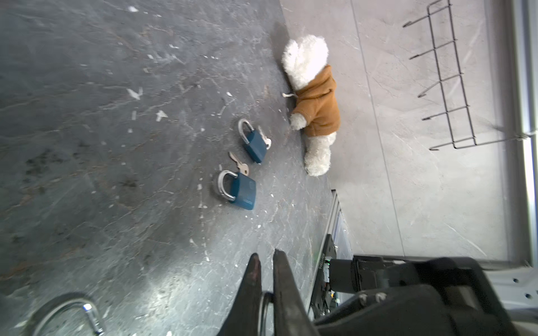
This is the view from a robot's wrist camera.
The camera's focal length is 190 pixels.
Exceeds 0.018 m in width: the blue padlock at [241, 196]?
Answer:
yep
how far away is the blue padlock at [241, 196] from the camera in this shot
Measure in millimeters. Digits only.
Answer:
225
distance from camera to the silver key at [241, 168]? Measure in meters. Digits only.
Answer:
0.256
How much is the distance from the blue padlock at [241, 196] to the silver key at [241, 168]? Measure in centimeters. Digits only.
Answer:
4.3
